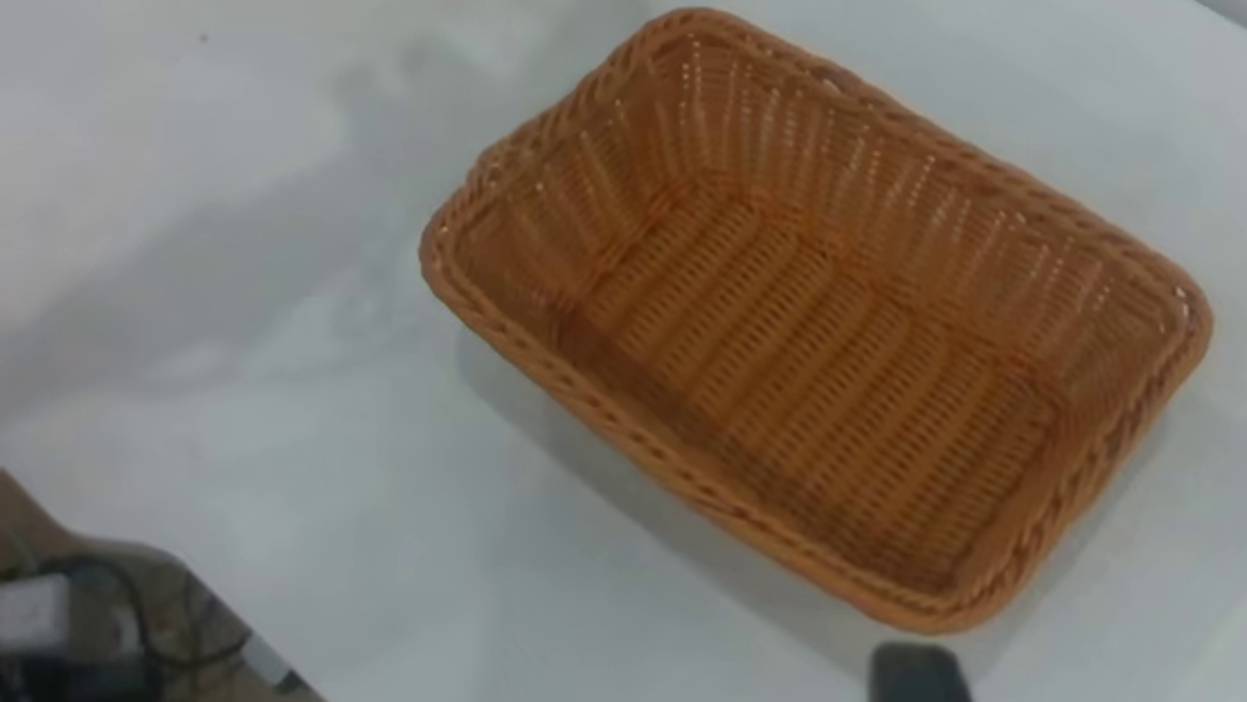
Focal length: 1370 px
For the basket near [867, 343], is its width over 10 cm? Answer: yes
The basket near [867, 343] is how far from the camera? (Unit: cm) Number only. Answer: 63.9
